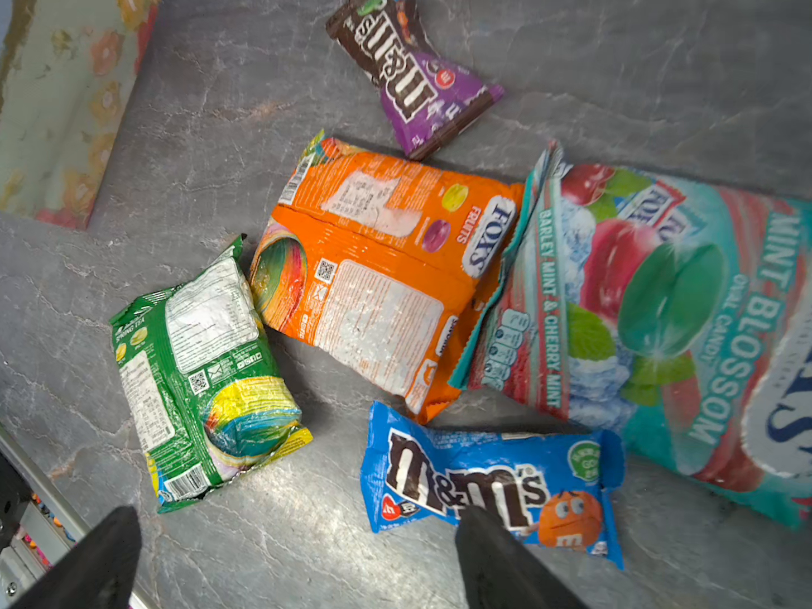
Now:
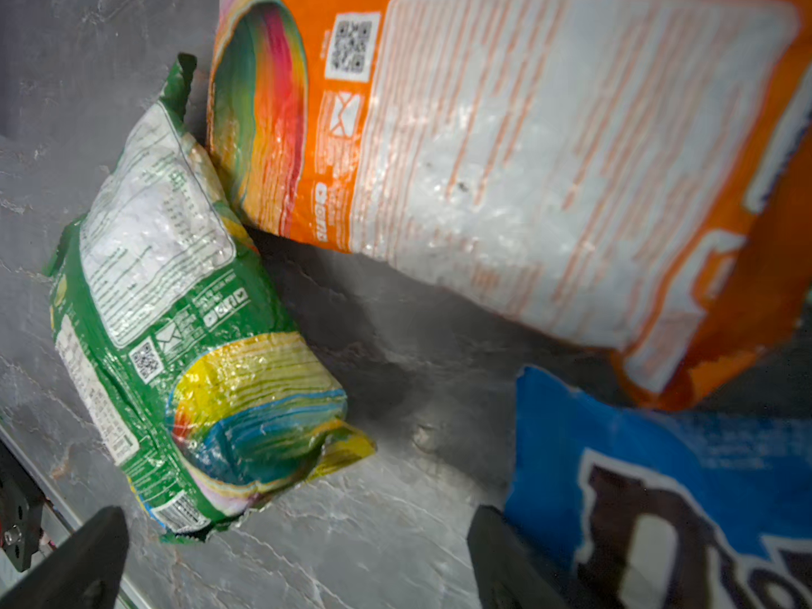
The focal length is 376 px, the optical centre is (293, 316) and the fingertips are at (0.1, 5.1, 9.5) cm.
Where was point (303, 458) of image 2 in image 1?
[277, 441]
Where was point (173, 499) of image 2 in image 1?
[188, 470]
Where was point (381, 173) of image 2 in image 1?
[331, 317]
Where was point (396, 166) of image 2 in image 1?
[336, 316]
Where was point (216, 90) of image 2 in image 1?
[260, 260]
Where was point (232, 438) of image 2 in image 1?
[239, 428]
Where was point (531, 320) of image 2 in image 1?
[378, 382]
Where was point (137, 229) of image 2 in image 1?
[209, 314]
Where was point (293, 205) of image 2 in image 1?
[290, 320]
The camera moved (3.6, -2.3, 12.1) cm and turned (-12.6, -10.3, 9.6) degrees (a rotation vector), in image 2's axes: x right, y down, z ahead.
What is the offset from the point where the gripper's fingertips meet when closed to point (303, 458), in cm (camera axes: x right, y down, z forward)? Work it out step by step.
Match in image 1: (277, 441)
Lens distortion: small, but non-square pixels can throw off triangulation
Depth by eye ≈ 11.2 cm
Right of the camera ≈ 0.3 cm
Down from the camera ≈ 3.9 cm
Offset = (right, down, depth) − fingertips = (0.3, 3.9, 11.2) − (0.1, 5.1, 9.5) = (0.2, -1.2, 1.7) cm
Between the fingers? no
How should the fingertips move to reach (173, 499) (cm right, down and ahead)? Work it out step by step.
Match in image 1: (188, 470)
Lens distortion: small
With the camera's turn undone = (188, 470) rotated by (12.6, 10.3, -9.6) degrees = (280, 386)
Disparity in y = 386 − 499 = -113 px
Pixels from centre = 386 − 316 = 70 px
Depth = (focal length × move down − pixels from centre × move ahead) ÷ disparity = (376 × (-2.3) − 70 × 12.1) ÷ (-113) = (-864.8 − 847) ÷ (-113) = -1711.8 ÷ (-113) = 15.1 cm
Right of the camera ≈ -4.8 cm
Down from the camera ≈ 6.9 cm
Offset = (right, down, depth) − fingertips = (-4.8, 6.9, 15.1) − (0.1, 5.1, 9.5) = (-4.9, 1.8, 5.6) cm
Between the fingers? no
